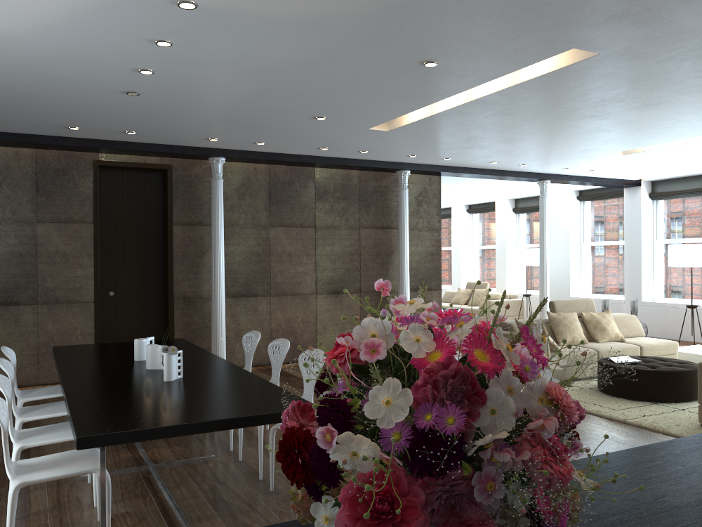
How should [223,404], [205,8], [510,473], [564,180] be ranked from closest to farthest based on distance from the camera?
[510,473], [223,404], [205,8], [564,180]

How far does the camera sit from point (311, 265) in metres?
9.29

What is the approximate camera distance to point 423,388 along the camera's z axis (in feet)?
2.87

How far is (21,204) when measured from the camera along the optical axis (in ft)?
24.7

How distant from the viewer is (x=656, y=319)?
1173 centimetres

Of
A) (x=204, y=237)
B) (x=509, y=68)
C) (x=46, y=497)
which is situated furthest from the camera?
(x=204, y=237)

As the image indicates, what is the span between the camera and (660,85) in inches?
211

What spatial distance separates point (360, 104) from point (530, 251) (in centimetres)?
821

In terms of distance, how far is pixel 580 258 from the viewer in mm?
13724

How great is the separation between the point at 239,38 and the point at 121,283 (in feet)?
16.6

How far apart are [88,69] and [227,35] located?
139cm

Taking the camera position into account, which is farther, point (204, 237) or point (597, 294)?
point (597, 294)

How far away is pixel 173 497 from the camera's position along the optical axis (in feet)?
13.1

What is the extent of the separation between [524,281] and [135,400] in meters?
13.0

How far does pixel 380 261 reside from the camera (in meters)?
9.83

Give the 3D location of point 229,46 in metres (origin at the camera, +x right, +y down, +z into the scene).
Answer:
(-0.84, -1.50, 4.31)

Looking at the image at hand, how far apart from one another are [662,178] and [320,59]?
928 centimetres

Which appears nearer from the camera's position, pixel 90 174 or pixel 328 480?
pixel 328 480

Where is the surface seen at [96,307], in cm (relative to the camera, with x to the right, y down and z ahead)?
(-324, 56, 792)

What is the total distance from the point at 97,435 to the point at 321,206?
6.76 metres

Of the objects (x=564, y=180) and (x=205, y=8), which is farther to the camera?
(x=564, y=180)

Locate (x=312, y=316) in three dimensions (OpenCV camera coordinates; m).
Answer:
(-0.58, 0.79, 9.29)

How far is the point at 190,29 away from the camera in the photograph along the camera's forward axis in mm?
3990
